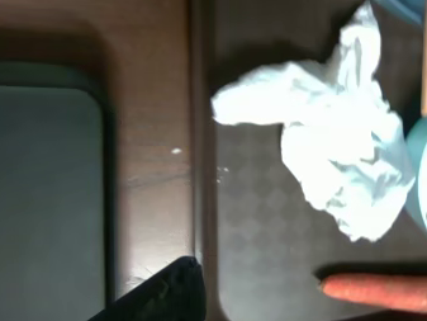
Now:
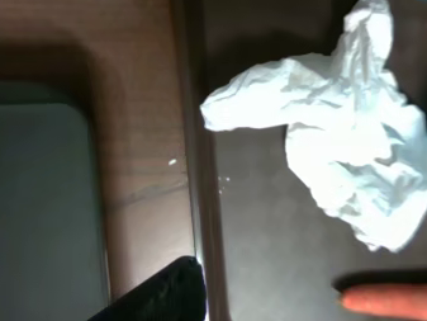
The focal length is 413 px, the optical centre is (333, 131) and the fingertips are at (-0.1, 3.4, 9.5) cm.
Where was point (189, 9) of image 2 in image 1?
[203, 13]
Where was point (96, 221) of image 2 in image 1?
[102, 203]
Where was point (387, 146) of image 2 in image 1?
[371, 147]
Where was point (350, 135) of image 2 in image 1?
[340, 134]
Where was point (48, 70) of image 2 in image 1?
[69, 58]
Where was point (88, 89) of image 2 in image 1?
[104, 78]
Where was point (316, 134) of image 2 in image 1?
[310, 131]
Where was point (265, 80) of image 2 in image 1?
[270, 80]
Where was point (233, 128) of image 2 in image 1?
[237, 123]
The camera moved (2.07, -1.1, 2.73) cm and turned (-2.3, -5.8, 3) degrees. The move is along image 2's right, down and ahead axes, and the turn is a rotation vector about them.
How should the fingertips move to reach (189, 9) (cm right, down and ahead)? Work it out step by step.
Same point in image 1: (203, 13)
Lens distortion: small
With the camera's turn undone = (203, 13) rotated by (2.3, 5.8, -3) degrees = (240, 4)
Disparity in x = 240 - 189 = 51 px
Pixels from centre = 240 - 333 = -93 px
Depth = (focal length * move right - pixels from centre * move ahead) / disparity = (413 * 2.07 - (-93) * 2.73) / 51 = (854.91 - (-253.89)) / 51 = 1108.8 / 51 = 21.7 cm
Right of the camera = (x - centre x) * depth / focal length = (189 - 333) * 21.7 / 413 = -7.6 cm
Down from the camera = (y - centre y) * depth / focal length = (9 - 131) * 21.7 / 413 = -6.4 cm
From the fingertips = (right, down, depth) - fingertips = (-7.6, -6.4, 21.7) - (-0.1, 3.4, 9.5) = (-7.5, -9.8, 12.2) cm
Between the fingers? no
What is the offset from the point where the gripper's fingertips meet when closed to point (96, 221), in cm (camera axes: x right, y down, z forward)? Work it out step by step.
Same point in image 1: (102, 203)
Lens distortion: small
With the camera's turn undone = (102, 203) rotated by (2.3, 5.8, -3) degrees = (159, 193)
Disparity in x = 159 - 96 = 63 px
Pixels from centre = 159 - 333 = -174 px
Depth = (focal length * move right - pixels from centre * move ahead) / disparity = (413 * 2.07 - (-174) * 2.73) / 63 = (854.91 - (-475.02)) / 63 = 1329.93 / 63 = 21.1 cm
Right of the camera = (x - centre x) * depth / focal length = (96 - 333) * 21.1 / 413 = -12.1 cm
Down from the camera = (y - centre y) * depth / focal length = (221 - 131) * 21.1 / 413 = 4.6 cm
From the fingertips = (right, down, depth) - fingertips = (-12.1, 4.6, 21.1) - (-0.1, 3.4, 9.5) = (-12.0, 1.2, 11.6) cm
Between the fingers? no
